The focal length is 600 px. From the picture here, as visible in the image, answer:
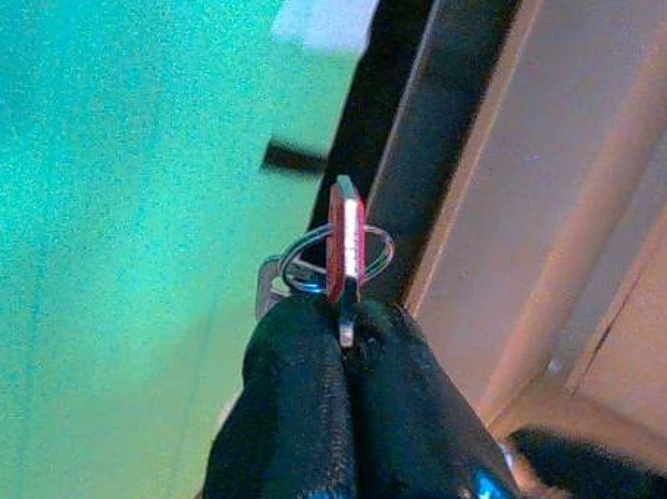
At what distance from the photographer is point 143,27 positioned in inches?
8.52

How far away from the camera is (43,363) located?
0.795 ft

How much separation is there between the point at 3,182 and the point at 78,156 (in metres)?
0.03

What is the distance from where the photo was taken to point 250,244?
335mm

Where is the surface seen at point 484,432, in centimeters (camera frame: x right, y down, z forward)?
(1.7, 2.1, 6.7)

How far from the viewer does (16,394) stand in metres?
0.24

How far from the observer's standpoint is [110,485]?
32.7 cm

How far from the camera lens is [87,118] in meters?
0.21

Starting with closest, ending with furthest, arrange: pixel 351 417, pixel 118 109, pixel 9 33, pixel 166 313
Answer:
pixel 351 417 → pixel 9 33 → pixel 118 109 → pixel 166 313

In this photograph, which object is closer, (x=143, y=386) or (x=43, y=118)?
(x=43, y=118)

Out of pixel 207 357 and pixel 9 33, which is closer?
pixel 9 33

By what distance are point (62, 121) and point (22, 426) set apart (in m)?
0.14

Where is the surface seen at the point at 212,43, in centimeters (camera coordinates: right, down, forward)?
(-5.0, -8.4, 24.8)

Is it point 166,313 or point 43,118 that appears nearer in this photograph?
point 43,118

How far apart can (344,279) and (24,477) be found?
0.25m

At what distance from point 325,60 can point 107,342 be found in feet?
0.59

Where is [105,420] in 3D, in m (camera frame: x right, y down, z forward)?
(-0.117, 0.088, 0.294)

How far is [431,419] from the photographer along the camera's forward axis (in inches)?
2.54

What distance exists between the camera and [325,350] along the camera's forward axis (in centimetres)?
7.6

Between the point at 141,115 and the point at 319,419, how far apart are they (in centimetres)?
19.7

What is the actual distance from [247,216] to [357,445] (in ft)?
0.87

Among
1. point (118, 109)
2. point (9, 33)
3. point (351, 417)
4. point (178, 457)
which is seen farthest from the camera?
point (178, 457)

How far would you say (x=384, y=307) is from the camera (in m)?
0.09
